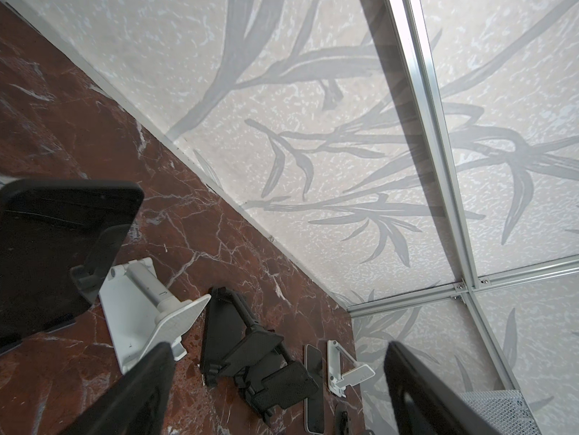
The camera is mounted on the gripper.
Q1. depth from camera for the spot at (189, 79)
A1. 37.7cm

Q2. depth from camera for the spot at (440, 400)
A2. 6.6cm

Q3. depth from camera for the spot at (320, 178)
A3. 51.8cm

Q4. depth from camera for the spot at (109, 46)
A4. 34.3cm

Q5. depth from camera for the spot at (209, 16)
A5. 32.3cm

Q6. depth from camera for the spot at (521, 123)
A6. 42.9cm

